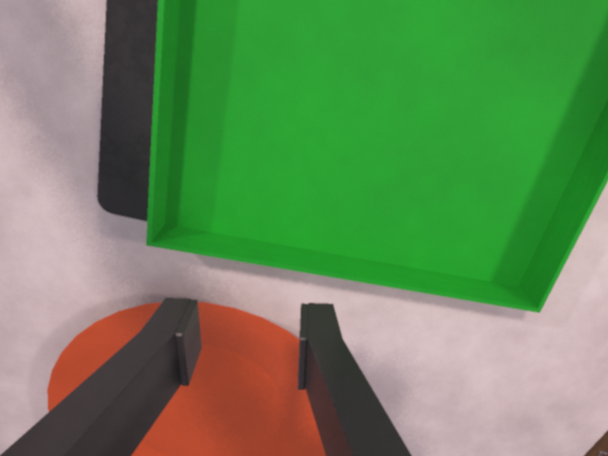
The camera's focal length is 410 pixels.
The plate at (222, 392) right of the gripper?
No
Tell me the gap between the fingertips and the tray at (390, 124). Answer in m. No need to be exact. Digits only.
0.18
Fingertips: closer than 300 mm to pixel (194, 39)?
Yes
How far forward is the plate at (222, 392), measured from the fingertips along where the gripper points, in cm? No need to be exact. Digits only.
16
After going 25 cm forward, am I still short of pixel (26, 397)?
No
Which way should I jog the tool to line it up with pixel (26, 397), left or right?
left
